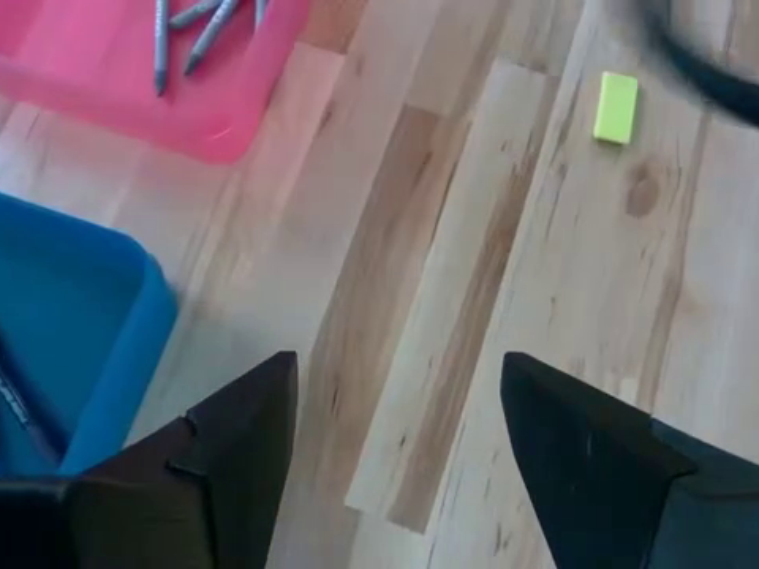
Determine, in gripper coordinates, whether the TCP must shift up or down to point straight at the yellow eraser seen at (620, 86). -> Up.
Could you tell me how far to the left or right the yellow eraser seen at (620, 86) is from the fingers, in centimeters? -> Right by 15 cm.
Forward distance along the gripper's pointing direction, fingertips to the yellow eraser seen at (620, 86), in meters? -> 0.24 m.
